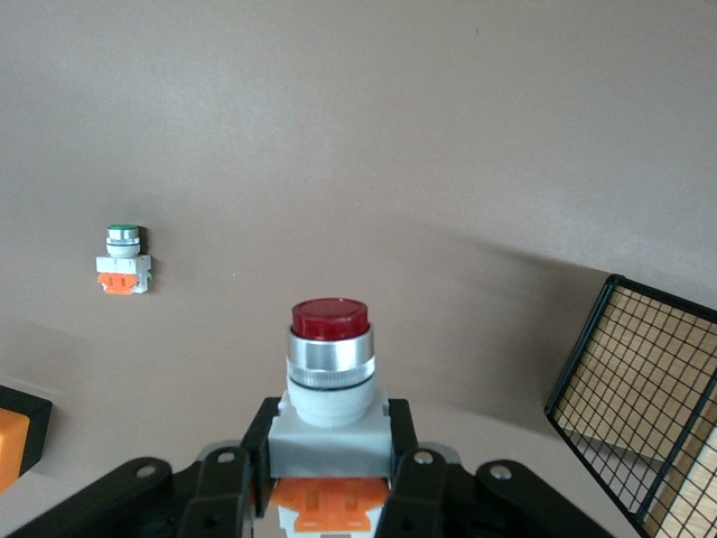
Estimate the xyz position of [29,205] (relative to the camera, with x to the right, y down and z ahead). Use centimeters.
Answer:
(-32.0, -6.6, 41.4)

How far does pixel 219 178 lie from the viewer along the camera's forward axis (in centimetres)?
40.5

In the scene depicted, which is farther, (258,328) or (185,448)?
(185,448)

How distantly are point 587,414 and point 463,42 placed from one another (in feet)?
1.15

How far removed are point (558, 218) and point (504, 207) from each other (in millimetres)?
52

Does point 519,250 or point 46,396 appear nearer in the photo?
point 519,250

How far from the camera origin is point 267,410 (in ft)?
0.48

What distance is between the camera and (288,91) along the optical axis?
388mm

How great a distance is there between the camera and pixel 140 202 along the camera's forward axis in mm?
411

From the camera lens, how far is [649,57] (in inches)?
14.78

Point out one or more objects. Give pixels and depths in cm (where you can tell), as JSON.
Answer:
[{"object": "red button", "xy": [331, 377], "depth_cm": 12.8}, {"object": "orange box", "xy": [12, 434]}, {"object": "green cap", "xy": [122, 226], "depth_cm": 40.4}]

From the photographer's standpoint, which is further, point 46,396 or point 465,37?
point 46,396

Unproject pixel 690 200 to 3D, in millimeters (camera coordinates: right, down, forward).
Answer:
(305, -68, 399)

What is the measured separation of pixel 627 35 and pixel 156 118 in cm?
42.4

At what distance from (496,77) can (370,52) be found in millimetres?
114

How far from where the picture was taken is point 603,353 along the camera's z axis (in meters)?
0.40

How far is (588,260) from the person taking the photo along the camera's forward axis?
1.355 feet

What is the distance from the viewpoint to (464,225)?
1.343 feet
